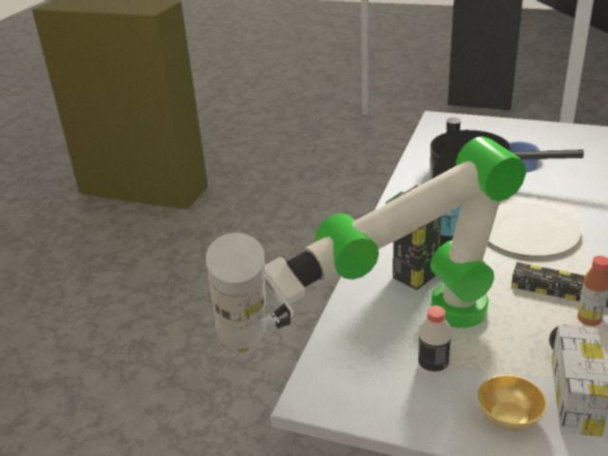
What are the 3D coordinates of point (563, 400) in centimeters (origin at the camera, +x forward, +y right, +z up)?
(113.4, 41.5, -27.6)

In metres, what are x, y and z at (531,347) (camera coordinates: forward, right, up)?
(1.319, 0.423, -0.222)

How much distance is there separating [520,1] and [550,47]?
1283 millimetres

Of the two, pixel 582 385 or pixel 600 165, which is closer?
pixel 582 385

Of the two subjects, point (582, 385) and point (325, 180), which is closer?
point (582, 385)

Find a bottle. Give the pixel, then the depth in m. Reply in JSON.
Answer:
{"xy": [434, 344], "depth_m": 1.225}

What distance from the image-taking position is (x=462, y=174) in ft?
4.063

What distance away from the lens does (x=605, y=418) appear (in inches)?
43.79

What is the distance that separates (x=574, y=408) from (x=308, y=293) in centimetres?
157.9

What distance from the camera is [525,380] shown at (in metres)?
1.192

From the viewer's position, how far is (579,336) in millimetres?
1202

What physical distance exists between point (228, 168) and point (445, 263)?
2.295m

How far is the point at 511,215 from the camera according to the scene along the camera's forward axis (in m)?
1.697

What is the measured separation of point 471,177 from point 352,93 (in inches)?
122.46

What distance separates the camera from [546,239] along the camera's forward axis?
1605 millimetres

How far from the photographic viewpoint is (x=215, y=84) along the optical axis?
452.0 cm

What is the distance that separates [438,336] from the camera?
3.996ft

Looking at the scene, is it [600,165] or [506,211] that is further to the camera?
[600,165]
